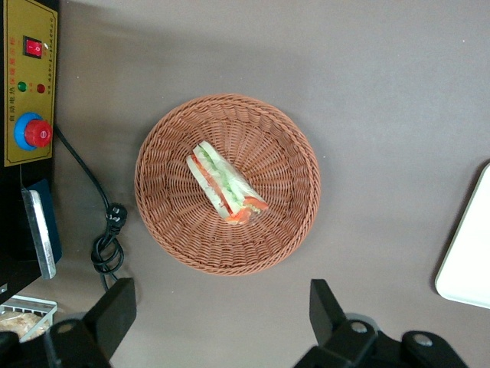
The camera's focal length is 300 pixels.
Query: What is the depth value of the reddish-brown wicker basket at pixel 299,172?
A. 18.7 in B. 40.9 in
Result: A.
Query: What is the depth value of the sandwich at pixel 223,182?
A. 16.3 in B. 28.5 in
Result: A.
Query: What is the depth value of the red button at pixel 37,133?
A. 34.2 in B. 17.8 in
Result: B.
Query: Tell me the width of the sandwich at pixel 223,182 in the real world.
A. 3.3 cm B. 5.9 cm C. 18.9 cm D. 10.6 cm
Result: B.
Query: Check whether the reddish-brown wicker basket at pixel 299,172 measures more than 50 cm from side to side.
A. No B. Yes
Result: A.
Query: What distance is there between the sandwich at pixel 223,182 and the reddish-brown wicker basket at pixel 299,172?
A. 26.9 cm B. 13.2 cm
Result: B.
